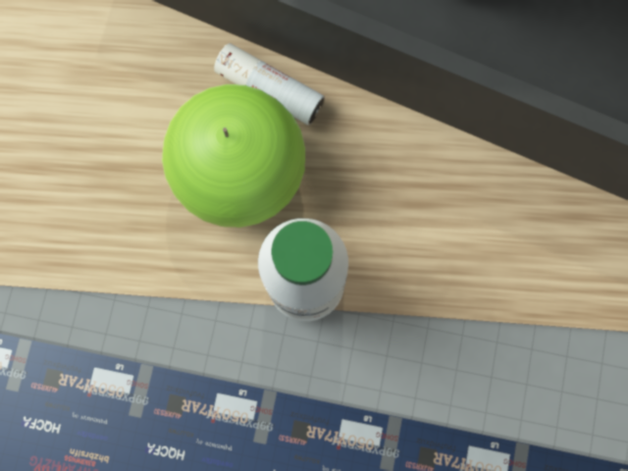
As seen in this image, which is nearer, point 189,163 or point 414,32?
point 189,163

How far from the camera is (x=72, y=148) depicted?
20.22 inches

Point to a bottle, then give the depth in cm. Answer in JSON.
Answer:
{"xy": [304, 269], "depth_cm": 38.5}

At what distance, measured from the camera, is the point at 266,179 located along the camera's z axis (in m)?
0.440

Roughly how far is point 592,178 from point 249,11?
0.762 ft

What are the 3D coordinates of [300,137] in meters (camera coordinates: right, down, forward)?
(-0.008, -0.056, 0.462)

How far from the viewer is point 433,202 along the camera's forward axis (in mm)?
505

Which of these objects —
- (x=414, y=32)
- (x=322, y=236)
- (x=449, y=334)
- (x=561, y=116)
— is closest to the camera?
(x=322, y=236)

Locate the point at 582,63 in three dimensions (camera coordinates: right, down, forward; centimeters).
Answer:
(17.3, -11.1, 51.9)

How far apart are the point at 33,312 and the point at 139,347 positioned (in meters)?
0.070

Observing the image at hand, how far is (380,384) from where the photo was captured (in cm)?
48.5

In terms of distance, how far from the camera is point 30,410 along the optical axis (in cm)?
108.4

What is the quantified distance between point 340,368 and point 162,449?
0.658m

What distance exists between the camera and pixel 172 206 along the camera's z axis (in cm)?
50.6

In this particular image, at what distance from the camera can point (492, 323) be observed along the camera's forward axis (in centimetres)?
49.1

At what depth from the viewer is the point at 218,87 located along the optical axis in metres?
0.456

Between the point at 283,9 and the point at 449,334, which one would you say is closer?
the point at 283,9

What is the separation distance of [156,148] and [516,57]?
0.239 m
